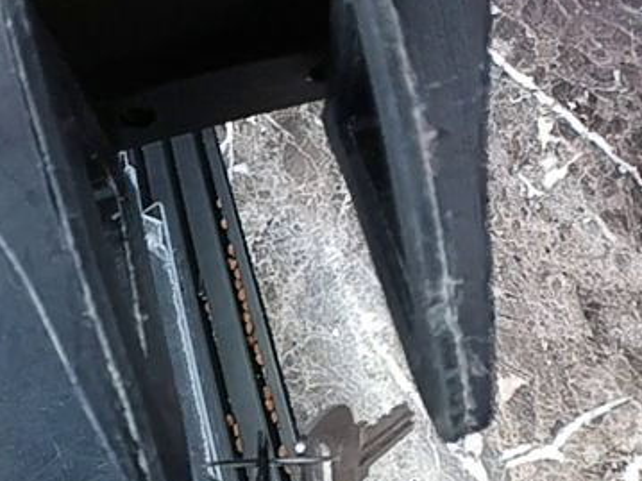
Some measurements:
> Check which of point (x=623, y=188) and point (x=240, y=415) is farther from the camera.
Point (x=240, y=415) is deeper.
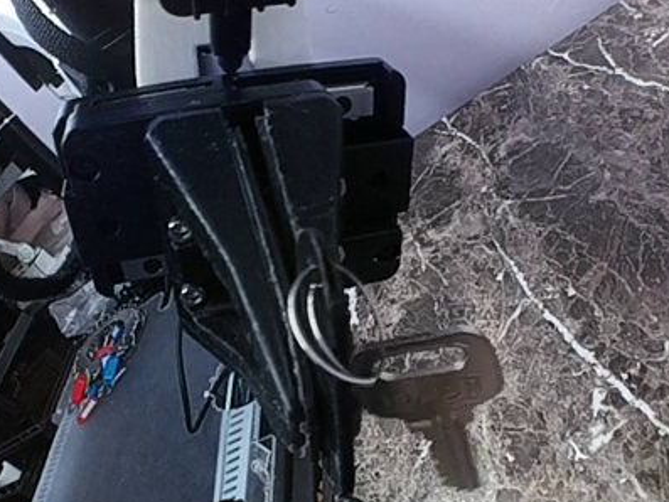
> Check which of point (x=609, y=496) and point (x=302, y=379) is farther from the camera.
Point (x=609, y=496) is deeper.
